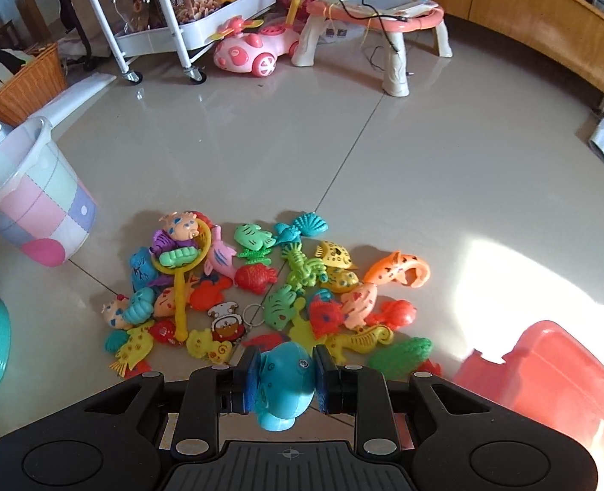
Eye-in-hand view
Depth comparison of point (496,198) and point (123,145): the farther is point (123,145).
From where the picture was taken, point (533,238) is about sixteen inches away.
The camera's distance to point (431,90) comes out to twenty-three inches.
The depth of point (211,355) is twelve inches.
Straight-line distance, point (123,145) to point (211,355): nineteen inches.
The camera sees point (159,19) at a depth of twenty-one inches.
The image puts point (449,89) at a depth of twenty-three inches.
